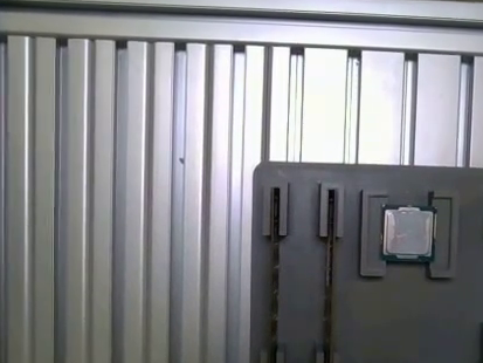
Question: Find the depth of the processor chip at (408, 233).
[A] 57.2 cm
[B] 30.3 cm
[C] 108.2 cm
[D] 16.0 cm
Answer: B

Question: For a 8 cm opening, is the processor chip at (408, 233) narrow enough?
[A] Yes
[B] No
Answer: A

Question: For this image, determine the depth of the grey parts holder at (404, 320).
[A] 31.7 cm
[B] 58.2 cm
[C] 107.0 cm
Answer: A

